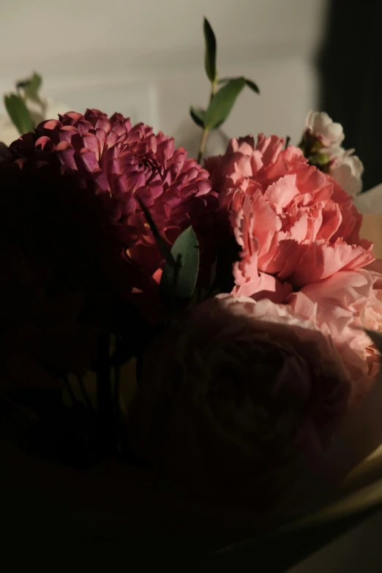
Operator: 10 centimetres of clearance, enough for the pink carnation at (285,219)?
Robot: yes
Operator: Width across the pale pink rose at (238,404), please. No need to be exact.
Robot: roughly 8 centimetres
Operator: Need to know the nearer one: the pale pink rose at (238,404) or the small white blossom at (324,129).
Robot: The pale pink rose.
